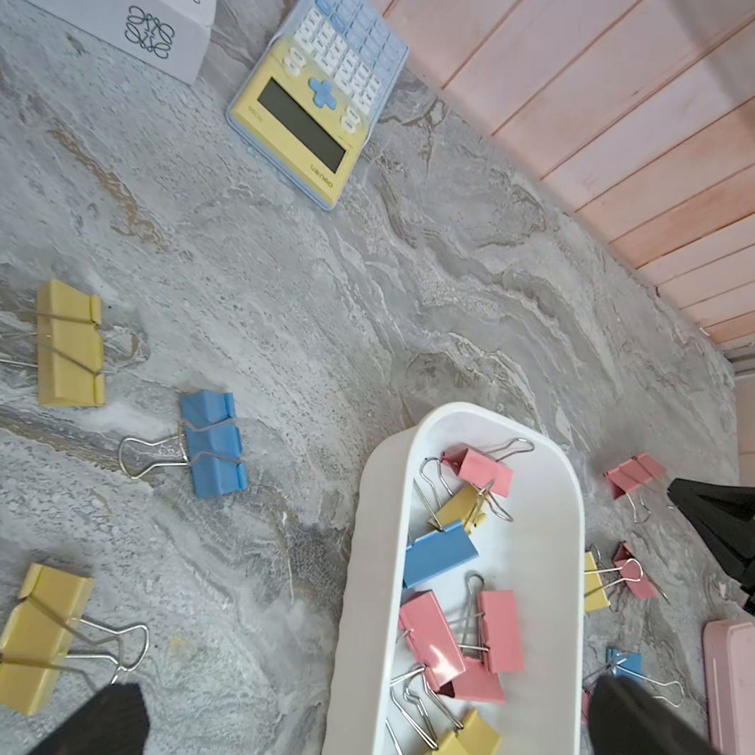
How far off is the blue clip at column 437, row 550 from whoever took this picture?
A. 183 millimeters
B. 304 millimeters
B.
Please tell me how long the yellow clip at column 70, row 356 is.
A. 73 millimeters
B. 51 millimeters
B.
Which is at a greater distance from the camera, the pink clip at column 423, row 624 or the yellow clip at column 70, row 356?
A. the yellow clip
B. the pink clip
B.
